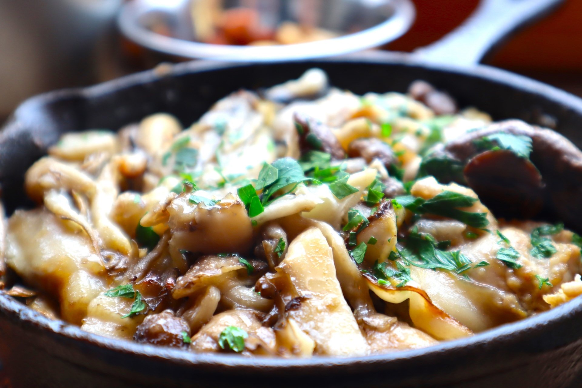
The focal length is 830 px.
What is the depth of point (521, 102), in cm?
32.5
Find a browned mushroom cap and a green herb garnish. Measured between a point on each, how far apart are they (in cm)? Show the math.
Browned mushroom cap: at (506, 182), depth ≈ 25.8 cm
Green herb garnish: at (446, 207), depth ≈ 24.9 cm
Offset across the image ≈ 2.2 cm
Depth offset = 25.8 − 24.9 = 0.9 cm
Total distance = √(offset across the image² + depth offset²) = √(2.2² + 0.9²) = 2.4 cm
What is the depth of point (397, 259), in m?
0.23
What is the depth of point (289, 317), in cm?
21.3
